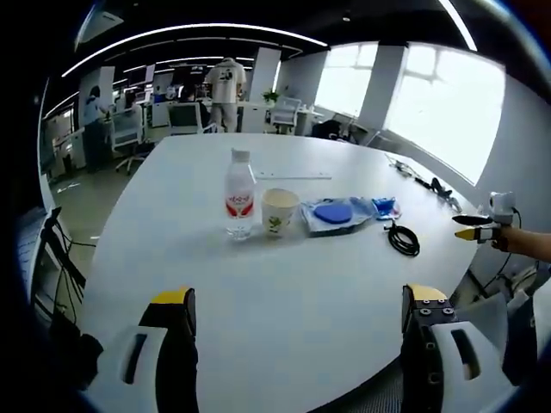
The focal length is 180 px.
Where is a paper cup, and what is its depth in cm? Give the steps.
Pixel: (279, 211)
Opposite edges: (280, 189), (280, 231)
Apparent span = 231 − 189 = 42 px
True span ≈ 8.4 cm
Distance from the camera = focal length × true span ÷ apparent span = 180 × 8.4 ÷ 42 = 36.0 cm
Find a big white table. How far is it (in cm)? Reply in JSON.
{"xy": [284, 275], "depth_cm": 29.8}
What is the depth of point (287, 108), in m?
2.917
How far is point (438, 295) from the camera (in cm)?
7.5
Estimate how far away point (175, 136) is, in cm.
80.1
